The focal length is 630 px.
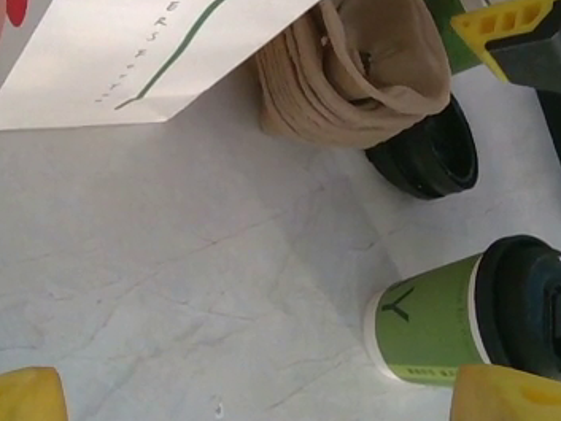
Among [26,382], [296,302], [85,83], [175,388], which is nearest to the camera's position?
[26,382]

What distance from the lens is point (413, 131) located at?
0.42m

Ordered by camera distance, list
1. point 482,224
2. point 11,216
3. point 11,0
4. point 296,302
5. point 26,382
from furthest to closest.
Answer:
point 482,224, point 296,302, point 11,216, point 11,0, point 26,382

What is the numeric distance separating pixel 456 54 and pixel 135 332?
291 mm

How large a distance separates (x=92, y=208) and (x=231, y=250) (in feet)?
0.28

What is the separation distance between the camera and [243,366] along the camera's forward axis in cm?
36.0

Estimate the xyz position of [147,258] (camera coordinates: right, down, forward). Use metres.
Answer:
(-0.073, 0.026, 0.342)

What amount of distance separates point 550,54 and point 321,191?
0.18 meters

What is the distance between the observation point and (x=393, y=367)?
0.40m

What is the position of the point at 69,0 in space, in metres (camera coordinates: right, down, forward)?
(-0.073, -0.073, 0.208)

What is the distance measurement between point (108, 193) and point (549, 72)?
0.23m

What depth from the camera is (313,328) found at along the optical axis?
1.297ft

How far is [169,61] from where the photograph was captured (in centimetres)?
27.3

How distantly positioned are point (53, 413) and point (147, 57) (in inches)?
7.91

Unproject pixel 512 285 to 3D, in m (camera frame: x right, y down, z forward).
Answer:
(0.118, 0.038, 0.328)

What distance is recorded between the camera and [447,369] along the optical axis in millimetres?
359

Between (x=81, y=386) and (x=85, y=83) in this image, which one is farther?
(x=81, y=386)

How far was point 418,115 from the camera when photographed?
0.36 m

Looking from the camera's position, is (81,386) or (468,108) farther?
(468,108)

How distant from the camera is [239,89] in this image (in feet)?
1.33

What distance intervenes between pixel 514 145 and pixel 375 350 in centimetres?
27.0

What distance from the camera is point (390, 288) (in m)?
0.41

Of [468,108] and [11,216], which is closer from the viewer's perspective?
[11,216]
